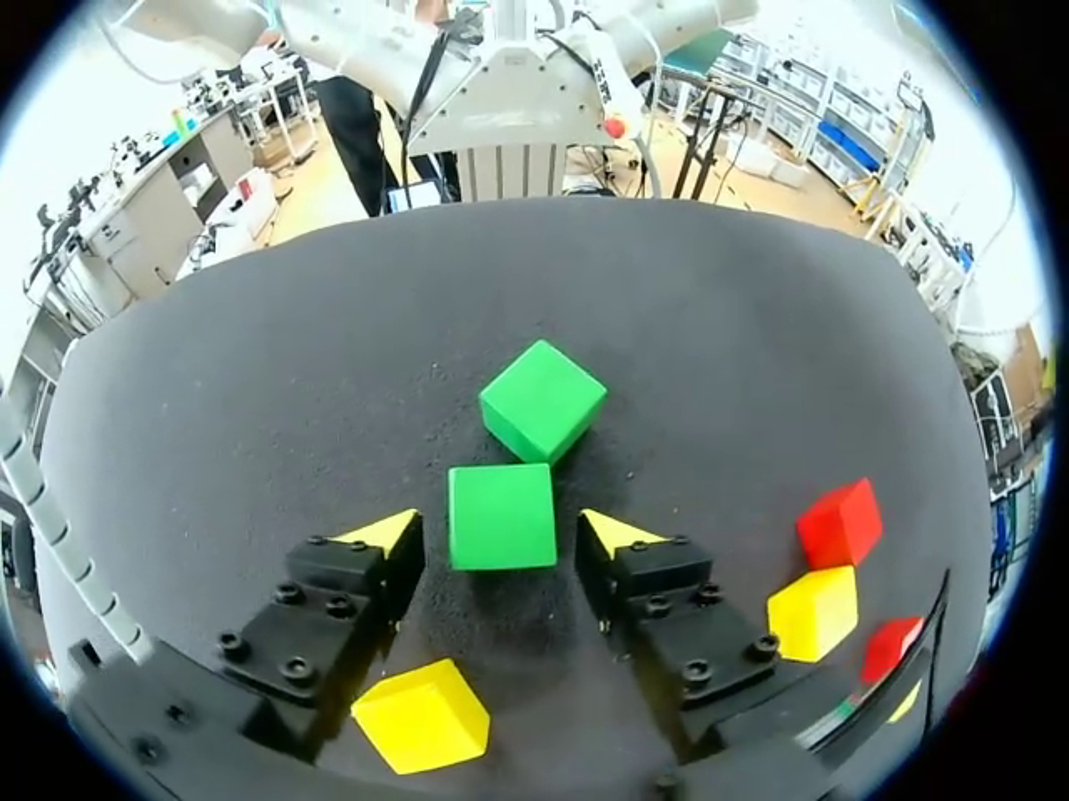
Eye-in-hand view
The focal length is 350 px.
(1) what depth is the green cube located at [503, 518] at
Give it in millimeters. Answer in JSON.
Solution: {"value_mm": 93}
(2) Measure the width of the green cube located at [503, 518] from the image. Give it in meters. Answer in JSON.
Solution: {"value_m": 0.029}
